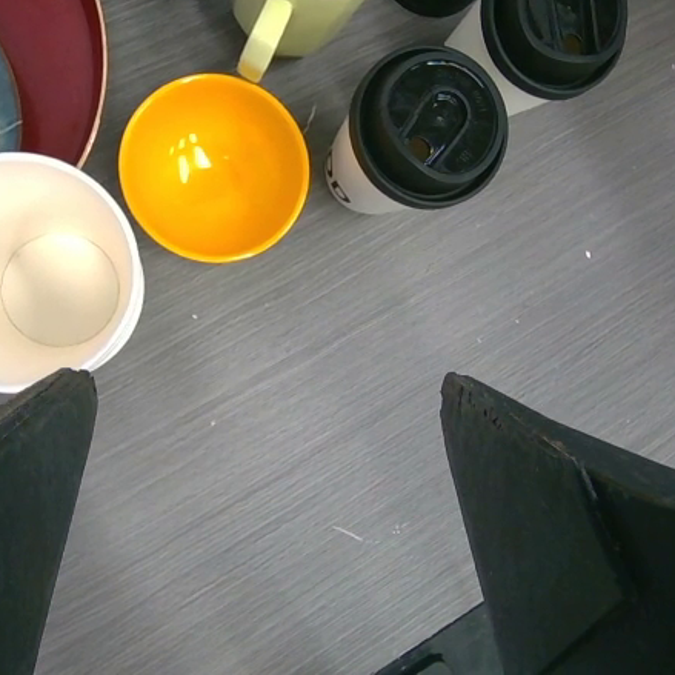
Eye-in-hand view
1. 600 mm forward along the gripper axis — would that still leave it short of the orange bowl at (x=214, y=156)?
No.
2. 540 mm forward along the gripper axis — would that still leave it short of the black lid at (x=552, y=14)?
No.
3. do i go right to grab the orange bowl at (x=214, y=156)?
No.
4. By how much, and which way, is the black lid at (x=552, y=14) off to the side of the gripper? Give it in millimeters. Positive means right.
154
